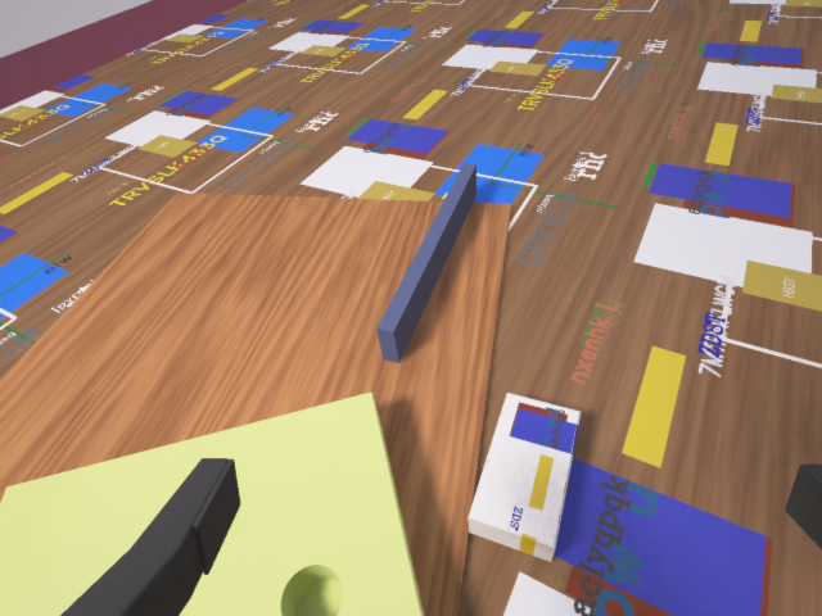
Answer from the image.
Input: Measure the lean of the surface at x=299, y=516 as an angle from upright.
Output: Roughly 90 deg.
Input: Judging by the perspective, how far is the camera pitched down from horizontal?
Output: Roughly 45 deg.
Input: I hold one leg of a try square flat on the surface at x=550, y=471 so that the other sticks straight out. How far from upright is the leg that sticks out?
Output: Roughly 0 deg.
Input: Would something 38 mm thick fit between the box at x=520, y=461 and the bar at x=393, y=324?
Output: Yes.
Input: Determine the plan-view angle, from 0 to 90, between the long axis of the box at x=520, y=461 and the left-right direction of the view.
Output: Roughly 68 deg.
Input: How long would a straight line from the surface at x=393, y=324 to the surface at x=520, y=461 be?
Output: Roughly 83 mm.
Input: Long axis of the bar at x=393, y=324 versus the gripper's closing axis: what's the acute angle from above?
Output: Roughly 71 deg.
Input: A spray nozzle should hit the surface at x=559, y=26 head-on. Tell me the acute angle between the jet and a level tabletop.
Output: Roughly 90 deg.
